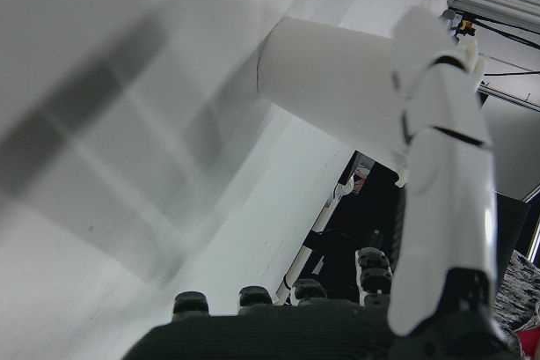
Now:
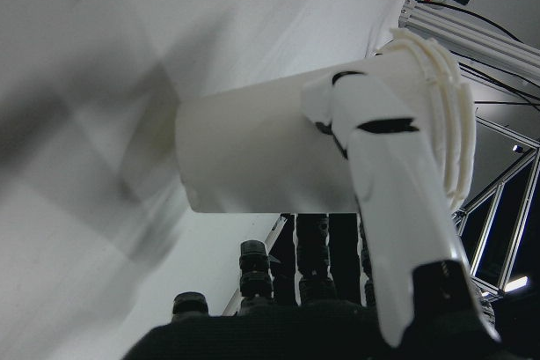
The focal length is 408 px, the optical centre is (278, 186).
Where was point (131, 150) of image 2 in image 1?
[269, 53]
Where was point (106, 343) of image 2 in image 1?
[231, 226]
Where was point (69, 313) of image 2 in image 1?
[221, 180]
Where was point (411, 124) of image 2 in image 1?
on the gripper
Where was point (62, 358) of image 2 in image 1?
[211, 219]
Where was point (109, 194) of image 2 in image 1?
[253, 86]
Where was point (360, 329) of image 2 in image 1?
on the gripper
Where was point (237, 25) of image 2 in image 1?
out of view
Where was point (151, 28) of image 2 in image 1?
out of view
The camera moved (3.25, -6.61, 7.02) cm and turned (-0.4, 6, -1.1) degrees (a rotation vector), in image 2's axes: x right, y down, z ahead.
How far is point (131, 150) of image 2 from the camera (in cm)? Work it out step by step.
Match in image 1: (269, 53)
Lens distortion: small
Corrected for the turn = (269, 53) rotated by (0.4, -6, 1.1) degrees = (229, 48)
Shift in y = 48 - 150 = -102 px
Pixels from centre = 48 - 186 = -138 px
Depth = (focal length · move down - pixels from centre · move ahead) / shift = (408 · (-6.61) - (-138) · 7.02) / (-102) = (-2696.88 - (-968.76)) / (-102) = -1728.12 / (-102) = 16.9 cm
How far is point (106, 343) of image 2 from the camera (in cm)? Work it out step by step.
Match in image 1: (231, 226)
Lens distortion: small
Corrected for the turn = (231, 226) rotated by (0.4, -6, 1.1) degrees = (186, 222)
Shift in y = 222 - 343 = -121 px
Pixels from centre = 222 - 186 = 36 px
Depth = (focal length · move down - pixels from centre · move ahead) / shift = (408 · (-6.61) - 36 · 7.02) / (-121) = (-2696.88 - 252.72) / (-121) = -2949.6 / (-121) = 24.4 cm
